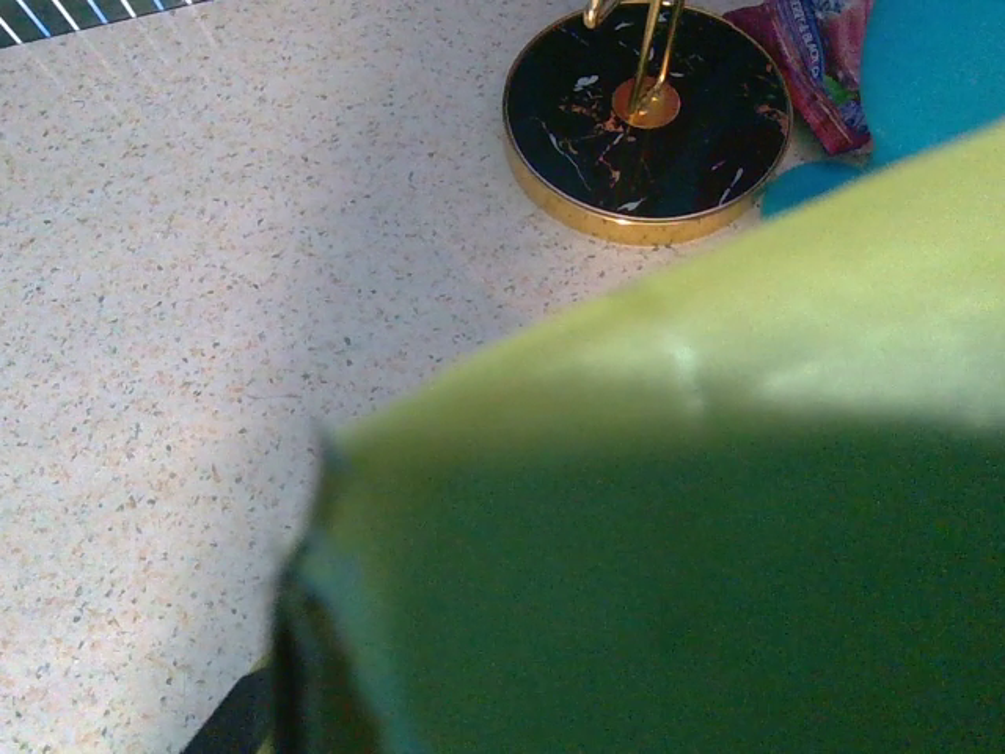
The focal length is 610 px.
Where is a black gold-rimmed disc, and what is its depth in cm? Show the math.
Position in the image: (647, 187)
Edge pixels: (506, 124), (790, 124)
Span in the image = 790 - 506 = 284 px
Real span ≈ 14.9 cm
Distance from the camera = focal length × real span / span in the image = 610 × 14.9 / 284 = 32.0 cm
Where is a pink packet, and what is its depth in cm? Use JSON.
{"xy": [814, 38], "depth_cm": 32.7}
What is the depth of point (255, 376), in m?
0.303
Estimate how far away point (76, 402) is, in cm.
30.3
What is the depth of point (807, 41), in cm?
32.8
